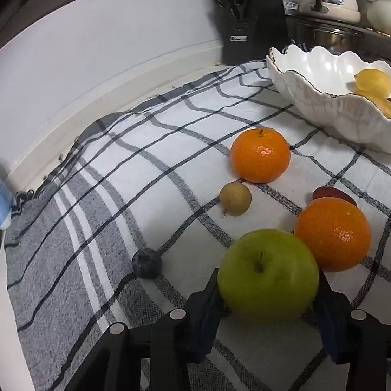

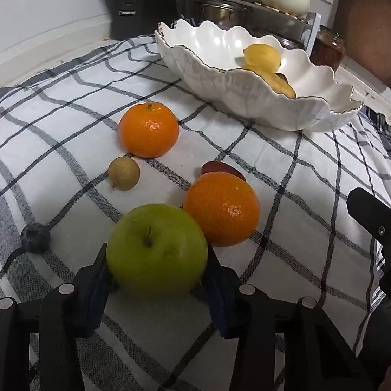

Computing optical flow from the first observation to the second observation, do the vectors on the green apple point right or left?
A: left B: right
A
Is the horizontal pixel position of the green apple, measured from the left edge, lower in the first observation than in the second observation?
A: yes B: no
B
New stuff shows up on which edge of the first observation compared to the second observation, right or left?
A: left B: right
A
